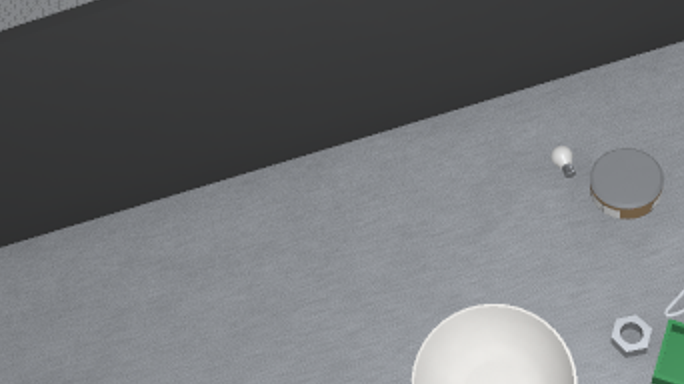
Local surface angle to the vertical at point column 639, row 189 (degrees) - 89°
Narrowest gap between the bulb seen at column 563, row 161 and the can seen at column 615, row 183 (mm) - 19 mm
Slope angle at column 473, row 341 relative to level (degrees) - 41°
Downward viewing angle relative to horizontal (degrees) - 55°
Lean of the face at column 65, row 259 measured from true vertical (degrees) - 90°
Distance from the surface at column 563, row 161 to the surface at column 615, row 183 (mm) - 75 mm
